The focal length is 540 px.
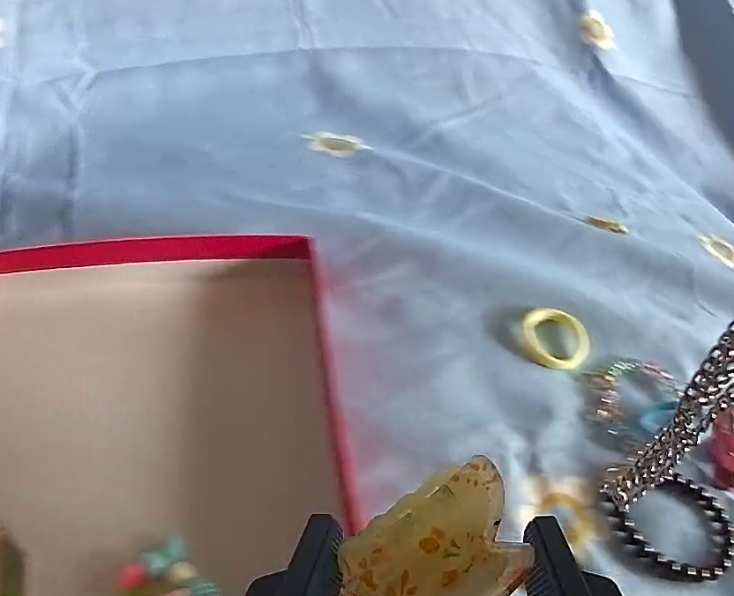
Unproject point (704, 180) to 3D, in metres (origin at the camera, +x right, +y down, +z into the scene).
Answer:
(0.368, -0.148, 0.518)

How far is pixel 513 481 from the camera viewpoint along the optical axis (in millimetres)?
218

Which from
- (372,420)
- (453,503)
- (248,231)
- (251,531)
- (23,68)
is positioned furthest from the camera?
(23,68)

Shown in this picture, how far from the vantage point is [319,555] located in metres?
0.09

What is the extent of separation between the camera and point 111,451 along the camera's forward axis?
0.680ft

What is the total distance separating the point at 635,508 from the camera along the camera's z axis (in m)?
0.21

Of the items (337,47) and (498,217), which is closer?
(498,217)

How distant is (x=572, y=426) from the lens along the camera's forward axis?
244 mm

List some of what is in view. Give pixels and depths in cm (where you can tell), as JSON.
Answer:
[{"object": "silver chain", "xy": [712, 394]}, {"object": "red-rimmed box", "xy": [316, 308], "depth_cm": 25.6}]

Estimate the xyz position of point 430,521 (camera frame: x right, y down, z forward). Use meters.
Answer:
(0.012, 0.046, 0.104)

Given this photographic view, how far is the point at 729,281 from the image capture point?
335mm

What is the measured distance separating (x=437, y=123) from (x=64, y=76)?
31.3cm

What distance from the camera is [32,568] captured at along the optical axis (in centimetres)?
16.2

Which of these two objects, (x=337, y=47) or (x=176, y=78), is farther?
(x=337, y=47)

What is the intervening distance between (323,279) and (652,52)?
0.52 metres

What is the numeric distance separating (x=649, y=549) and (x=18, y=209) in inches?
16.90

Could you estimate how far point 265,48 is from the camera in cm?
43.2

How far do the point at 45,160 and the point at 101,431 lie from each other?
261 millimetres
